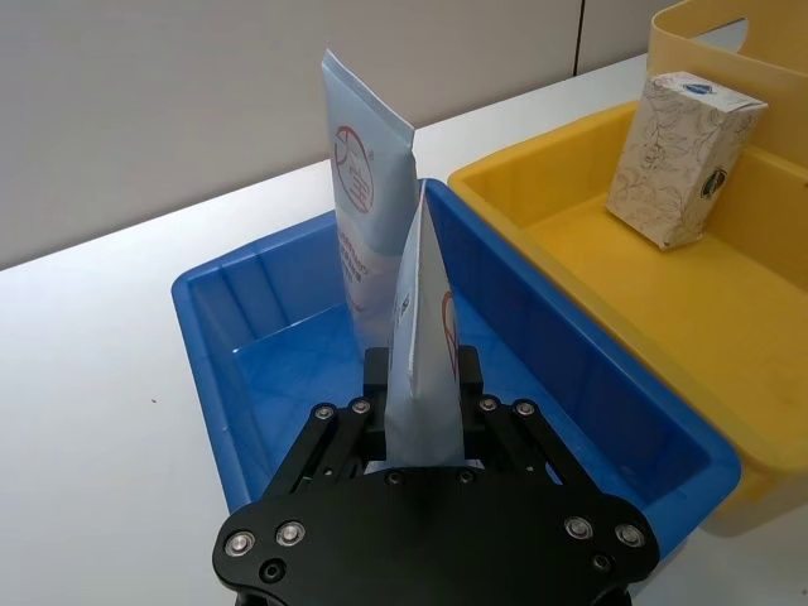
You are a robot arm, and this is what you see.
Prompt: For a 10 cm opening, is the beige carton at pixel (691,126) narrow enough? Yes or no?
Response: yes

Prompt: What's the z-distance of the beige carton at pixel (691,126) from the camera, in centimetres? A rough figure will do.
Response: 30 cm

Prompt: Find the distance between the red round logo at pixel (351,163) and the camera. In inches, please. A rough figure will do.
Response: 8 in

